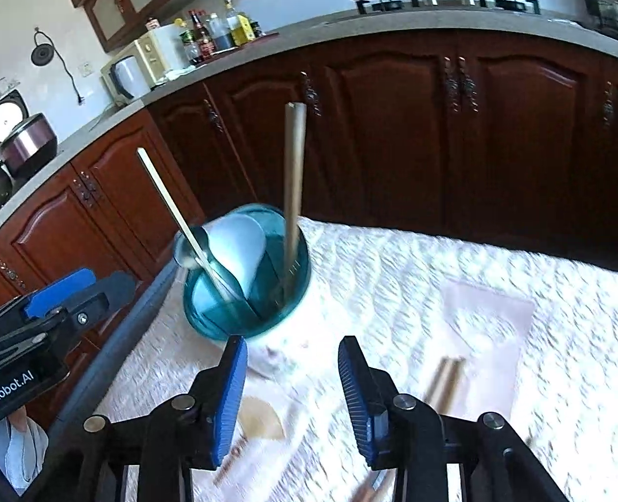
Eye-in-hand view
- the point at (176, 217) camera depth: 0.236 metres.
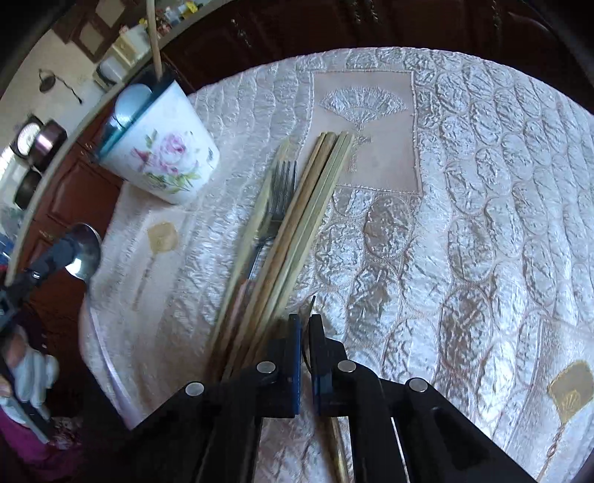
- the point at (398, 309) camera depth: 0.111 metres.
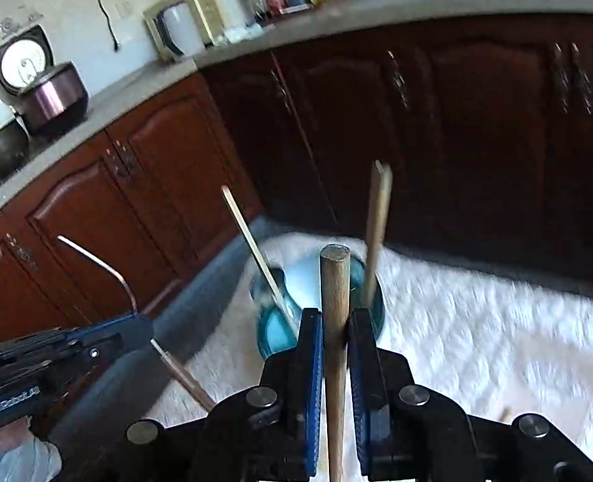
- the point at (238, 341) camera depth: 0.487 metres.
